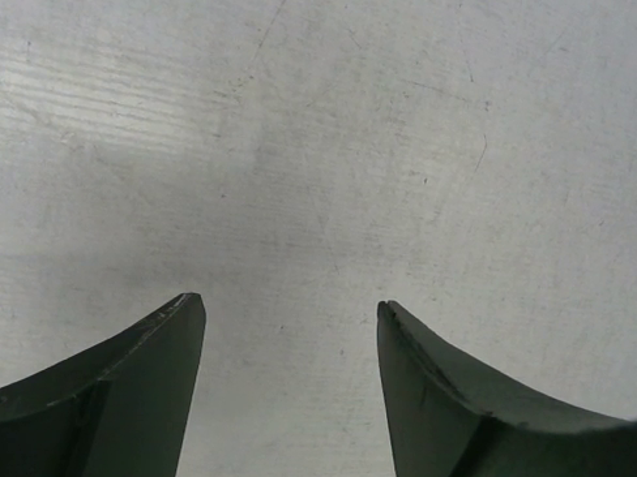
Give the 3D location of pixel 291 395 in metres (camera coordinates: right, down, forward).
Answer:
(-0.014, 0.081, 0.261)

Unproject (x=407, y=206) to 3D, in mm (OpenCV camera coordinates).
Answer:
(46, -16, 269)

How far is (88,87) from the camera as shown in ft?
0.67

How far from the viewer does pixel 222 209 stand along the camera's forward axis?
0.23 metres

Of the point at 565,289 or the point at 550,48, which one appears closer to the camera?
the point at 550,48

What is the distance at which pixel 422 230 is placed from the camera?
27.4 centimetres

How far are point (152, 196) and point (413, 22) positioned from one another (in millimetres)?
150

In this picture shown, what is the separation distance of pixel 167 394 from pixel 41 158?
0.13 meters

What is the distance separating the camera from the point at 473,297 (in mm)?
294

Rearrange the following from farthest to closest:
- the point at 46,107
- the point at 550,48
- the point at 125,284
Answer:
the point at 550,48, the point at 125,284, the point at 46,107

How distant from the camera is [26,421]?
0.06 m

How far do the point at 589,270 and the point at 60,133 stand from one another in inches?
12.07

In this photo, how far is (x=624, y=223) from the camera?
330 millimetres

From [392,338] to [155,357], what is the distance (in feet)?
0.18

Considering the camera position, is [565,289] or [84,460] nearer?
[84,460]

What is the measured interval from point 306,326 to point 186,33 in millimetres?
146

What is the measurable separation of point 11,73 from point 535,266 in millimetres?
284

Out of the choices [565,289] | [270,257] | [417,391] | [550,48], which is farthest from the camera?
[565,289]

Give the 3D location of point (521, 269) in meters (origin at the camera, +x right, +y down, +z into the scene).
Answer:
(0.120, 0.018, 0.304)

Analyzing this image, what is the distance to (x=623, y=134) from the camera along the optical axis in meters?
0.32

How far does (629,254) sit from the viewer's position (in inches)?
13.25

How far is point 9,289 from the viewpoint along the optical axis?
20.5 centimetres

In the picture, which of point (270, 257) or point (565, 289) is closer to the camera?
point (270, 257)
